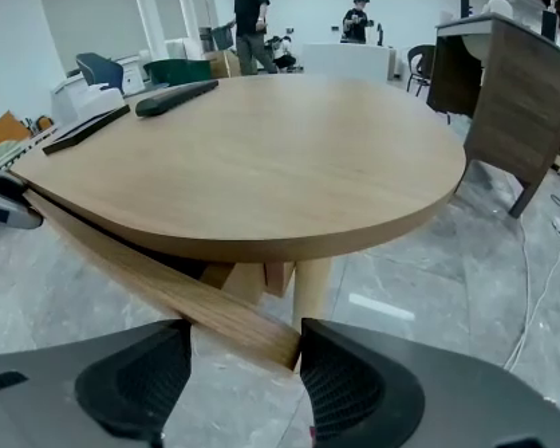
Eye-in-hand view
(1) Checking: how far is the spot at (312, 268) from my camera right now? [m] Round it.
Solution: 0.18
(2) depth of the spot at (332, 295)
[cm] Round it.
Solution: 52
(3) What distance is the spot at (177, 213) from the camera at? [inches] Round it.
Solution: 3
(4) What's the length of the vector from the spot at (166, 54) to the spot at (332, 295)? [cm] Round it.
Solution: 410
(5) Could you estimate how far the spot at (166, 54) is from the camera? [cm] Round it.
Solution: 239
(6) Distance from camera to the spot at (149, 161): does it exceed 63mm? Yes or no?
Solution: Yes.
